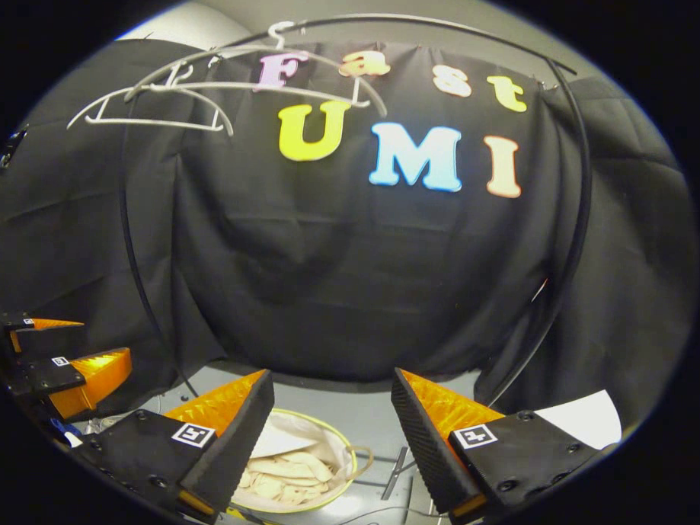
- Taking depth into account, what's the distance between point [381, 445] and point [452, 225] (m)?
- roughly 1.041 m
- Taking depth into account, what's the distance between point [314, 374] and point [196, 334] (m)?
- roughly 0.620 m
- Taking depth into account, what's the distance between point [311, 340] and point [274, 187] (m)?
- roughly 0.725 m
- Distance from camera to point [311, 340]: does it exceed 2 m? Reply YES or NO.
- NO
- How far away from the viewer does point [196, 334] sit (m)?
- roughly 0.966 m
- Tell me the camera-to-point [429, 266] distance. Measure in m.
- roughly 0.894 m
